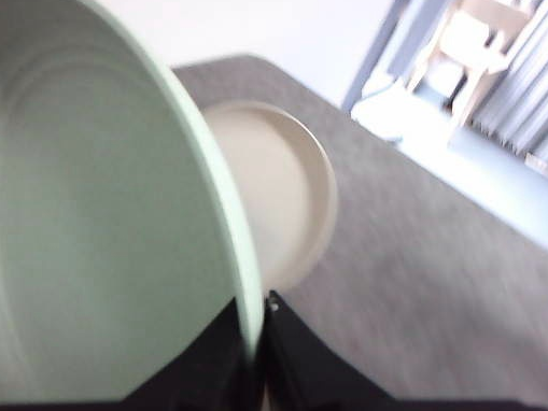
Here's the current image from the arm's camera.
Q: Is the spot at pixel (145,244) set back farther from the camera than the spot at pixel (458,378)?
1. Yes
2. No
A: 2
Q: Which of the spot at pixel (304,75) and the beige plate at pixel (276,198) is at the greater distance from the camera?
1. the beige plate at pixel (276,198)
2. the spot at pixel (304,75)
A: 2
Q: What is the depth value of the spot at pixel (183,327)?
1. 3.7 in
2. 6.3 in
3. 2.1 in
4. 1.3 in
A: 2
Q: How far is the spot at pixel (47,286) from where the picture was taken?
1. 7.8 in
2. 12.4 in
A: 1
